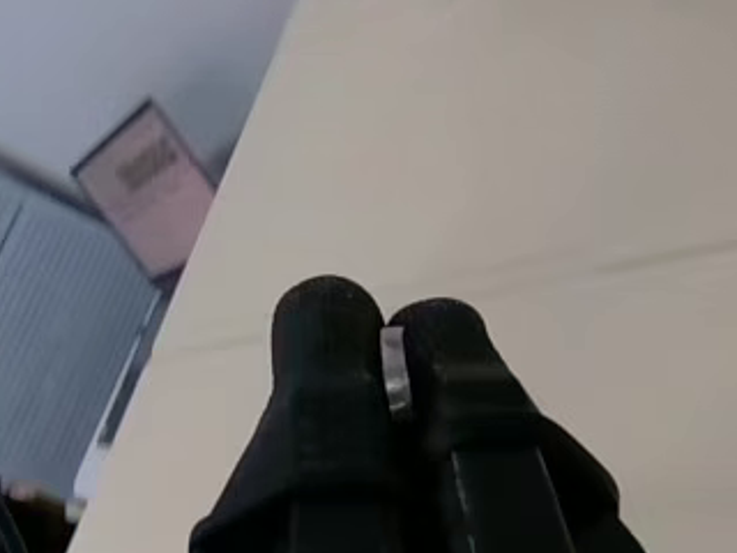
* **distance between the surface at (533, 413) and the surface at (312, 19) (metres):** 0.756
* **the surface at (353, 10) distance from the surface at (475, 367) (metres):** 0.664
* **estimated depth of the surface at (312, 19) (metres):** 0.790
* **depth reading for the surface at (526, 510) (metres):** 0.064
